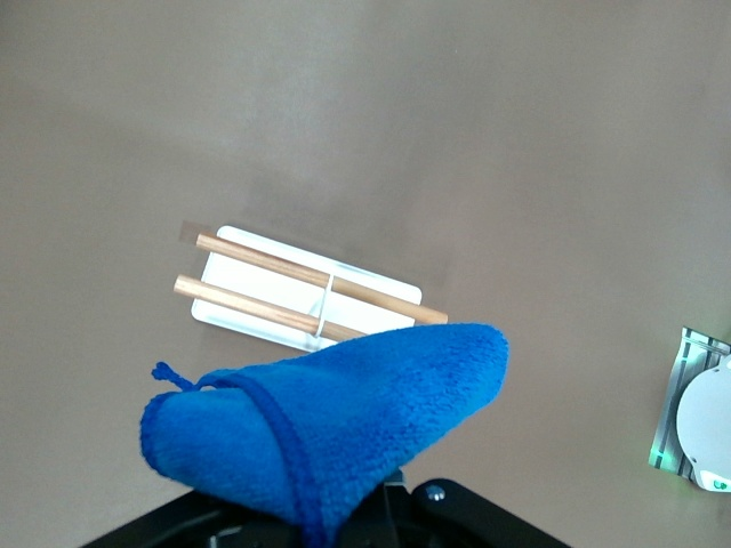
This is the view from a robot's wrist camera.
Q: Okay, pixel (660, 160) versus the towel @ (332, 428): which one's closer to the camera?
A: towel @ (332, 428)
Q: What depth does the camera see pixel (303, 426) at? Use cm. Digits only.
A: 11
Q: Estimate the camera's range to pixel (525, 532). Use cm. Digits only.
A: 9
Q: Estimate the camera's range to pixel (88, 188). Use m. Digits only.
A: 0.46
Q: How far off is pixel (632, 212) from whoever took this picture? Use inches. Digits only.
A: 23
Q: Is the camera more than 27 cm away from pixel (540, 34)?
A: Yep
